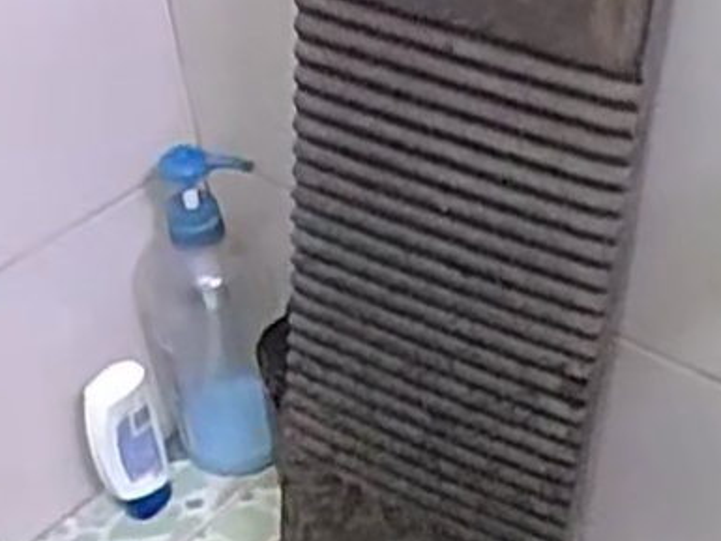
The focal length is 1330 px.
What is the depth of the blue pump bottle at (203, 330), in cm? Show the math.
Edges: (185, 143), (213, 475)
Actual span ≈ 23.0 cm
Span in the image = √((213 − 185)² + (475 − 143)²) = 333 px
Depth = focal length × actual span / span in the image = 1330 × 23.0 / 333 = 91.9 cm
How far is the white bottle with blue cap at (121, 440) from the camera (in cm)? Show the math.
Edges: (110, 364), (143, 520)
Actual span ≈ 10.9 cm
Span in the image = √((143 − 110)² + (520 − 364)²) = 159 px
Depth = focal length × actual span / span in the image = 1330 × 10.9 / 159 = 91.2 cm
